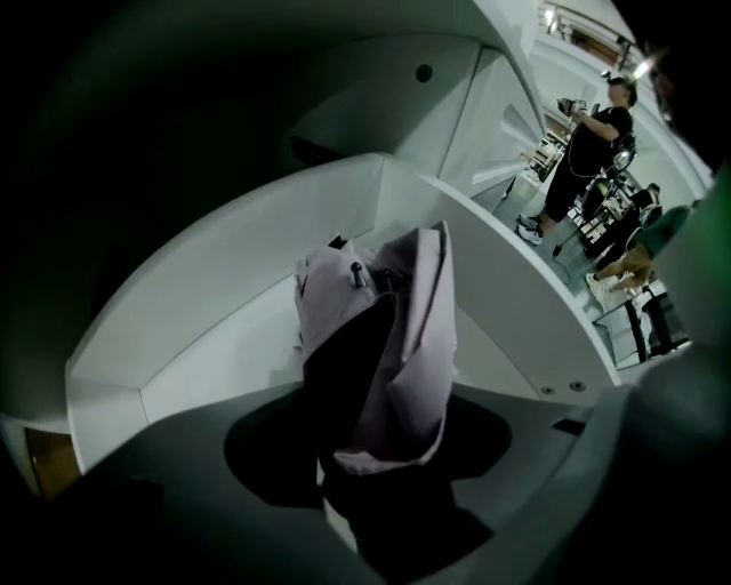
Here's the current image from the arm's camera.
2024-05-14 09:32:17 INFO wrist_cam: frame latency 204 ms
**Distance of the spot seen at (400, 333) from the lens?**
78 mm

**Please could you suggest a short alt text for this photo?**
Pale fabric-like item above a white compartment

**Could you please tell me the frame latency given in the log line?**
204 ms

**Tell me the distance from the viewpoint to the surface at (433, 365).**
67 mm

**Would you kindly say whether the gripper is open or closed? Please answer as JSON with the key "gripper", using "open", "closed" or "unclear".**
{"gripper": "unclear"}

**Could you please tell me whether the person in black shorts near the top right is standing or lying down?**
The person in black shorts is standing.

